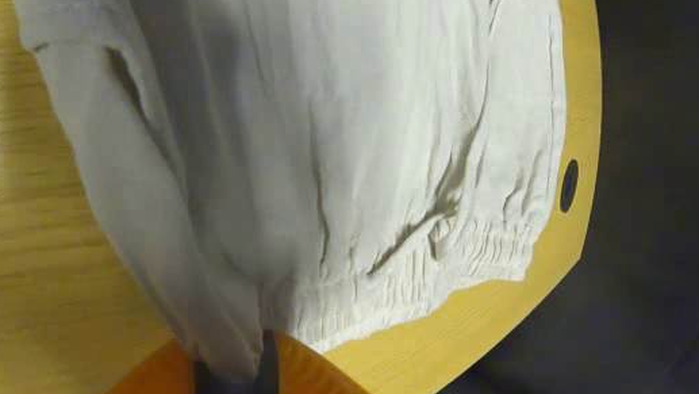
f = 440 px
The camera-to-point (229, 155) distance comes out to 5.1 inches.
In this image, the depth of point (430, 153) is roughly 7.8 inches.
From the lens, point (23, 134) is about 3.6 inches away.
